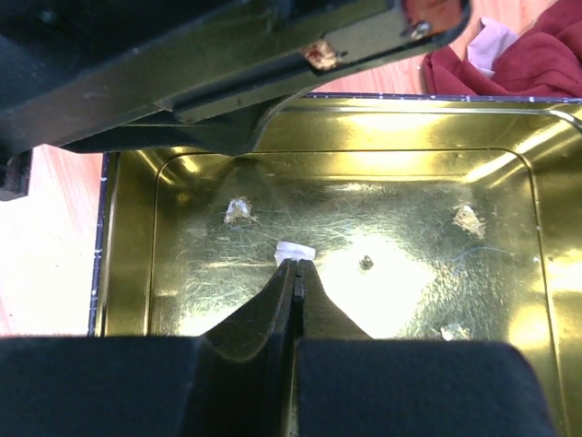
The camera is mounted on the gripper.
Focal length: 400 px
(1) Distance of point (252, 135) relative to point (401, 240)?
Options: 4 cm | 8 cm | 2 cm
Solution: 8 cm
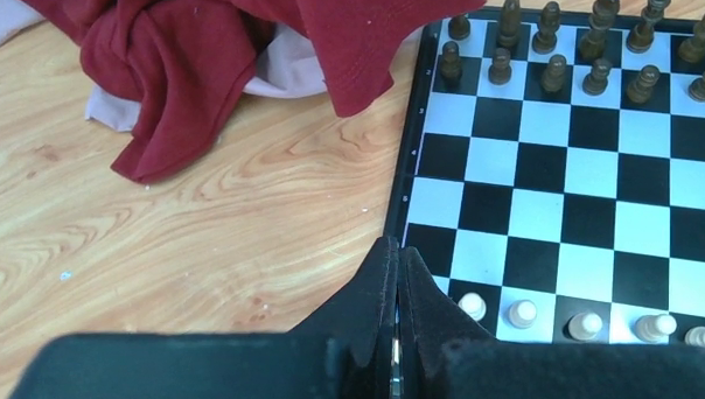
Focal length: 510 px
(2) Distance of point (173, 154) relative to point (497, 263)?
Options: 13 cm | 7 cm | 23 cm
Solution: 23 cm
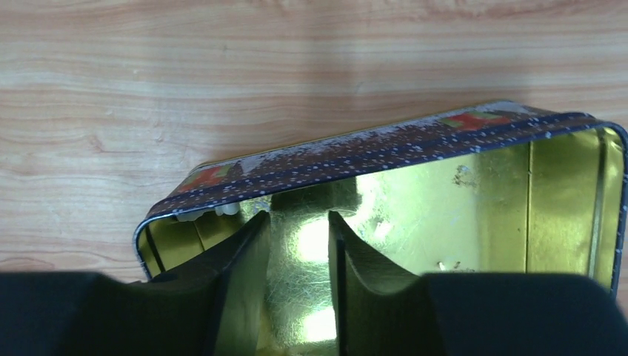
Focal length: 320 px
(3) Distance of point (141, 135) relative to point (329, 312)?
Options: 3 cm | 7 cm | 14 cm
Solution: 14 cm
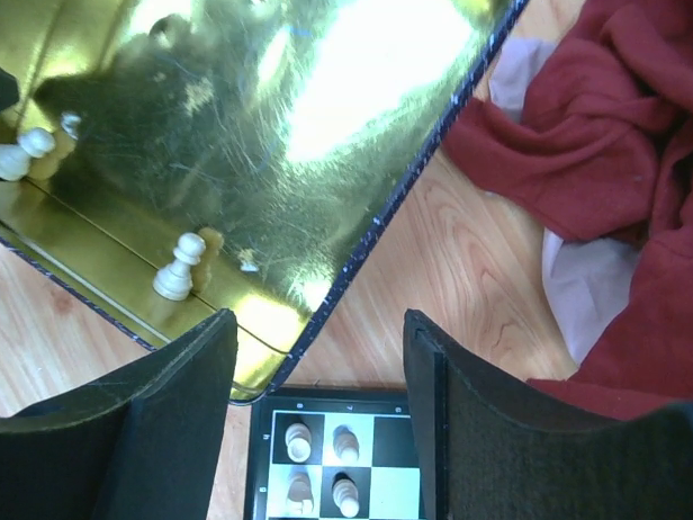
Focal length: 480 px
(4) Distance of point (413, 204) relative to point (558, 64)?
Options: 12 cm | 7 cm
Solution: 12 cm
